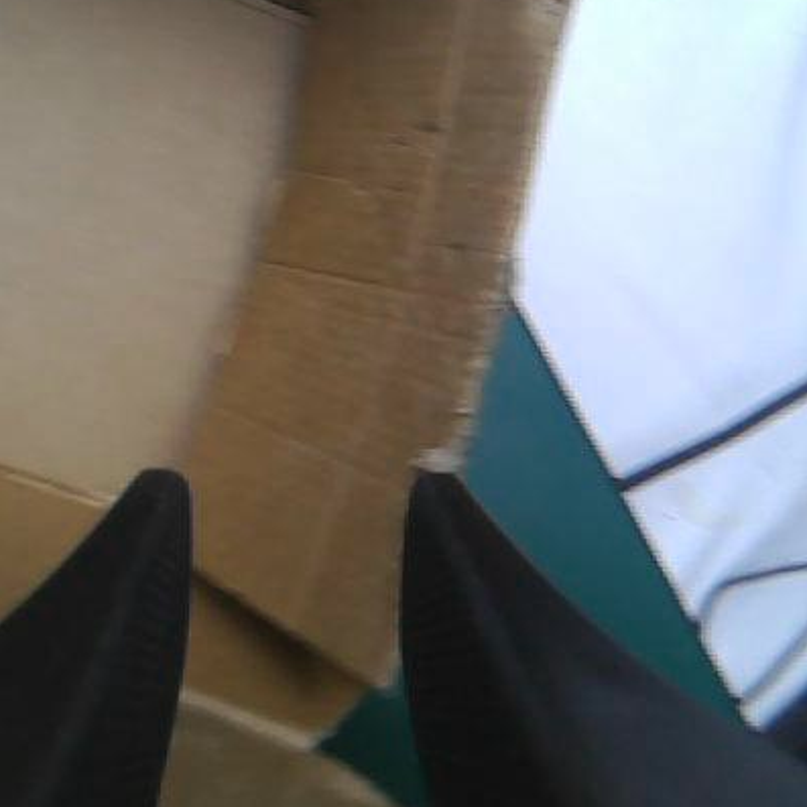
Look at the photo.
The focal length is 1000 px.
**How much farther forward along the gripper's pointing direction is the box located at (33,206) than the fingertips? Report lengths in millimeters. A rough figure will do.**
approximately 189 mm

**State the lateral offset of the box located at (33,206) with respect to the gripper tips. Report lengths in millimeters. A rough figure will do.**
left: 79 mm

